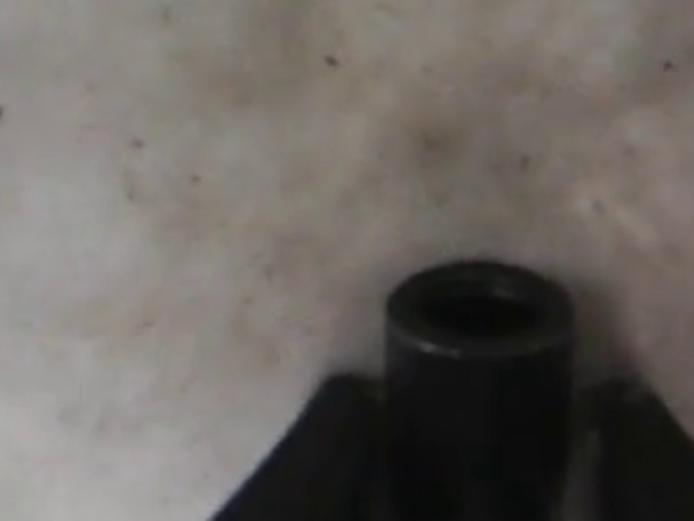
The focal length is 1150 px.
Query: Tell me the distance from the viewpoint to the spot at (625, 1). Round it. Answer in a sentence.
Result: The camera is 10 centimetres from the spot at (625, 1).
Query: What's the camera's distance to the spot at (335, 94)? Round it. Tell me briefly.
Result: About 11 centimetres.
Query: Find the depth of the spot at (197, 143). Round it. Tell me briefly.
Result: Maybe 11 centimetres.
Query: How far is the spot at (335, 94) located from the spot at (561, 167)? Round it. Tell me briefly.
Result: Close to 2 centimetres.
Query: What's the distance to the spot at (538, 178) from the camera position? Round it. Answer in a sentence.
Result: It's roughly 11 centimetres from the lens.
